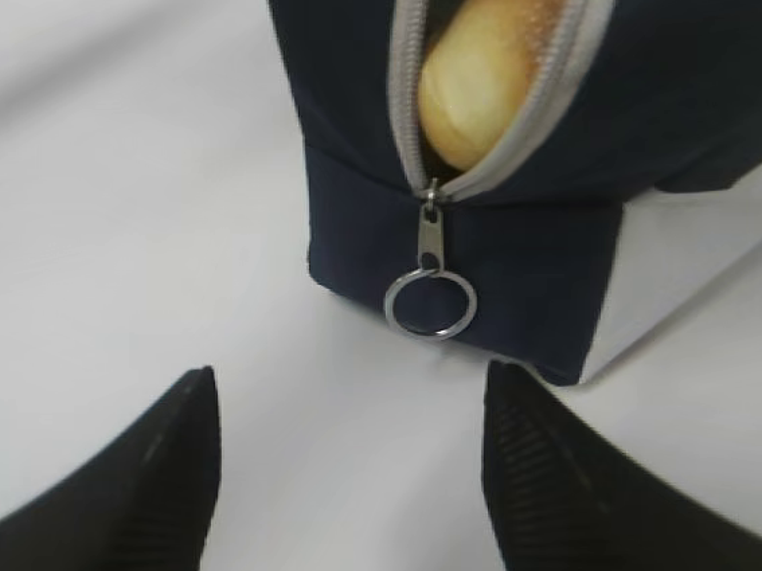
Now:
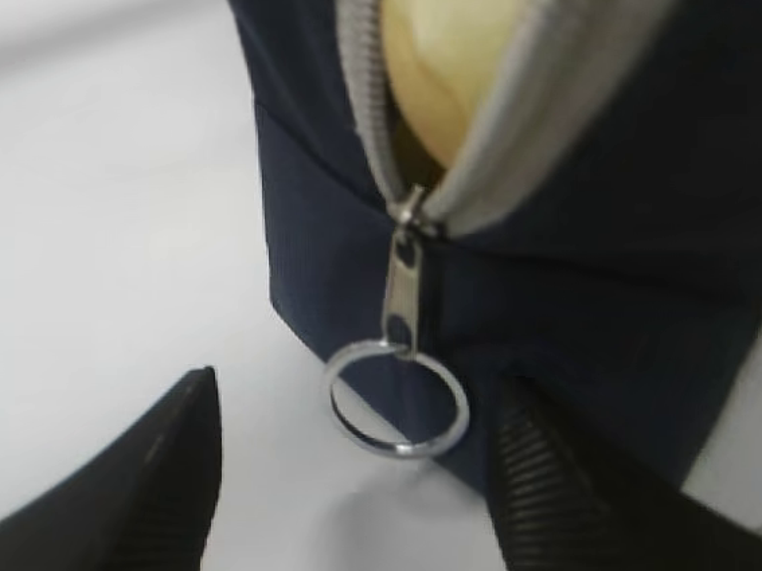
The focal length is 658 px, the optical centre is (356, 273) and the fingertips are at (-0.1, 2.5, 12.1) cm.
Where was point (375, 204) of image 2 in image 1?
[405, 192]
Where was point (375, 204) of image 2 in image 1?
[405, 192]
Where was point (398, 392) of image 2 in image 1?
[425, 300]
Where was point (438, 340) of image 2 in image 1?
[454, 262]
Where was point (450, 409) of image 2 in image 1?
[464, 302]
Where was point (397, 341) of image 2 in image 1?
[428, 268]
